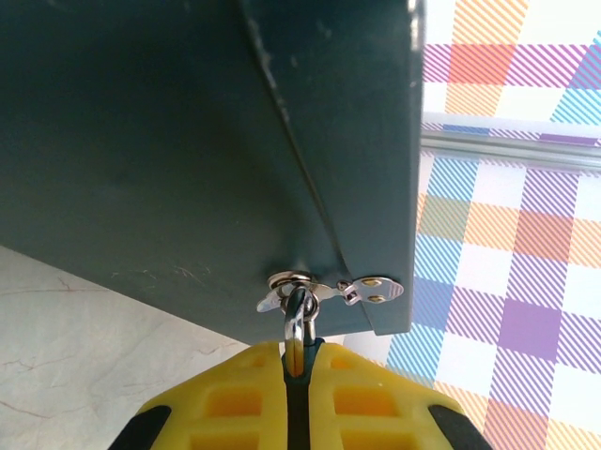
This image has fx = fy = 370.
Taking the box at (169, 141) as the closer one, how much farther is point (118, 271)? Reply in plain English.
by 2.1 inches
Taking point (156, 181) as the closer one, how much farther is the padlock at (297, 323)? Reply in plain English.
by 0.8 inches
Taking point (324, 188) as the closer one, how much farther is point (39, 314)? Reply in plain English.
by 2.5 inches
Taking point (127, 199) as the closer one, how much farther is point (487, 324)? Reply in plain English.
by 23.0 inches
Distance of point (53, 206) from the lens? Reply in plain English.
That's 3.1 inches.
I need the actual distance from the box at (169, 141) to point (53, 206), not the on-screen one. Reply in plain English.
I get 1.6 inches.
